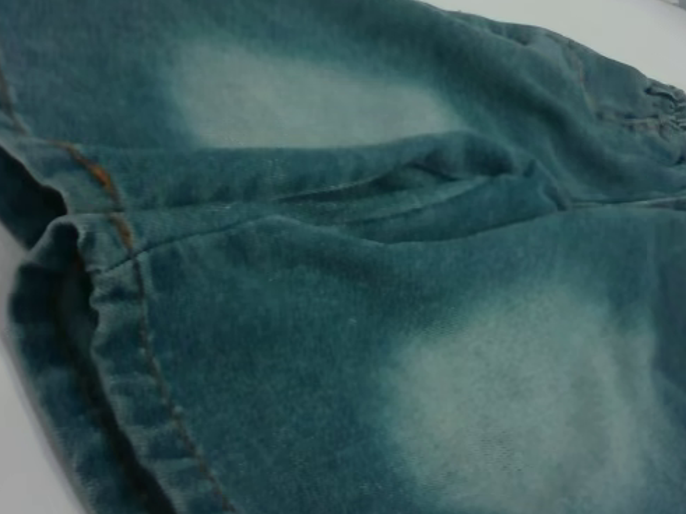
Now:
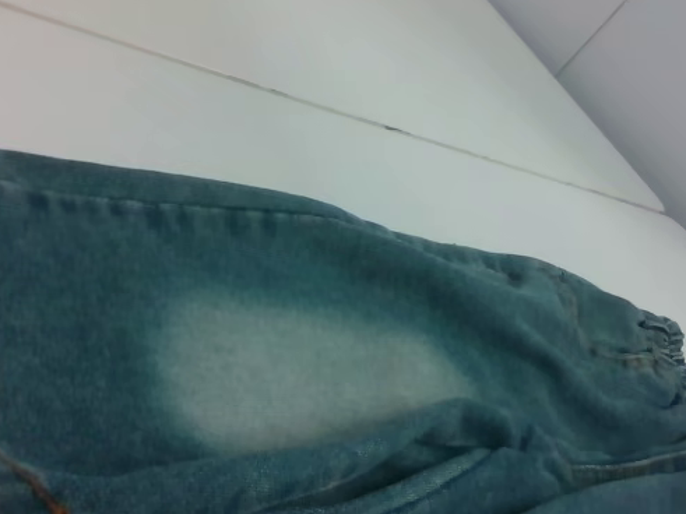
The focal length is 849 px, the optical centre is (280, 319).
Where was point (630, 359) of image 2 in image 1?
[637, 124]
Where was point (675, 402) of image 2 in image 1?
[679, 163]
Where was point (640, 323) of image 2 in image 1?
[647, 89]
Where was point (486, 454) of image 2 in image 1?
[488, 179]
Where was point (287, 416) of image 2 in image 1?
[298, 147]
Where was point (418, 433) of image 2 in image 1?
[422, 151]
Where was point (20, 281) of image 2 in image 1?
[36, 12]
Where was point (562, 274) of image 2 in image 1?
[569, 42]
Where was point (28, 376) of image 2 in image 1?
[54, 91]
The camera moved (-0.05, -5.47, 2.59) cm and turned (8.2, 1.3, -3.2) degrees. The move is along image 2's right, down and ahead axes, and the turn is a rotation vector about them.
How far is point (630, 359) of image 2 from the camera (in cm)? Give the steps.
Match in image 1: (637, 124)
Lens distortion: small
Corrected for the turn = (637, 124) rotated by (-8.2, -1.3, 3.2) degrees = (614, 269)
Parallax in y = 269 - 359 = -90 px
Pixels from centre = 269 - 319 = -50 px
Depth = (focal length * move down - pixels from centre * move ahead) / parallax = (849 * (-5.47) - (-50) * 2.59) / (-90) = (-4644.03 - (-129.5)) / (-90) = -4514.53 / (-90) = 50.2 cm
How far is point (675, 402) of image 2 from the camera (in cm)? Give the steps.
Match in image 1: (679, 163)
Lens distortion: small
Corrected for the turn = (679, 163) rotated by (-8.2, -1.3, 3.2) degrees = (655, 308)
Parallax in y = 308 - 402 = -94 px
Pixels from centre = 308 - 319 = -11 px
Depth = (focal length * move down - pixels from centre * move ahead) / parallax = (849 * (-5.47) - (-11) * 2.59) / (-94) = (-4644.03 - (-28.49)) / (-94) = -4615.54 / (-94) = 49.1 cm
